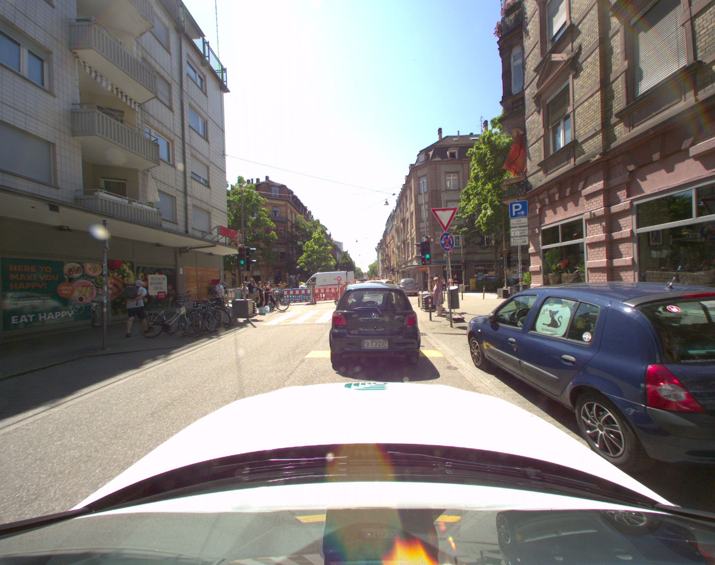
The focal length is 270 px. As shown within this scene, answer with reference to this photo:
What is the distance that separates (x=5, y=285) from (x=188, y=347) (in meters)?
5.32

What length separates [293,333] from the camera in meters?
8.18

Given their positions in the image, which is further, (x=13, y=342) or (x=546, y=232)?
(x=546, y=232)

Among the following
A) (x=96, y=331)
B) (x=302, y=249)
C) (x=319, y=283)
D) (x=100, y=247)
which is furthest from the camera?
(x=302, y=249)

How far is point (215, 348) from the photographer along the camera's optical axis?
669cm

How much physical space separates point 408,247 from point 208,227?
30935 mm

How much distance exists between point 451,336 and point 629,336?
5138mm

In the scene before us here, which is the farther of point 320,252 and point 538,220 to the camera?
point 320,252

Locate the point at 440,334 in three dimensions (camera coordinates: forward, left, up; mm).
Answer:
(7533, -2194, -1486)

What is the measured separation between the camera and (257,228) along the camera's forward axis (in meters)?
40.5

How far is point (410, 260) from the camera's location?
38815mm

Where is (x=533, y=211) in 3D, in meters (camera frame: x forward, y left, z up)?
(10.26, -6.56, 2.64)

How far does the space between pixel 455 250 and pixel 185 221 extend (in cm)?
2803

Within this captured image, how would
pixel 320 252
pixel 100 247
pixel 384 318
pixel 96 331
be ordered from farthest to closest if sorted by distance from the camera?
pixel 320 252 > pixel 100 247 > pixel 96 331 > pixel 384 318

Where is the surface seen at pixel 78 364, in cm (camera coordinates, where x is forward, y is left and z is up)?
(560, 593, -173)

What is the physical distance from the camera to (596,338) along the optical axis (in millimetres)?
2337

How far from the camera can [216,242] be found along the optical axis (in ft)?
54.8

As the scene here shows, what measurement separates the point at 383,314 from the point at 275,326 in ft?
20.7

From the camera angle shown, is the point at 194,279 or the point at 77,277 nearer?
the point at 77,277

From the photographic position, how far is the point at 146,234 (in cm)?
1048

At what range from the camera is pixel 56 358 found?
5850 mm

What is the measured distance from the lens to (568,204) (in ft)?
28.2

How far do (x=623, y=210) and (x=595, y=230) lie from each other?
83cm
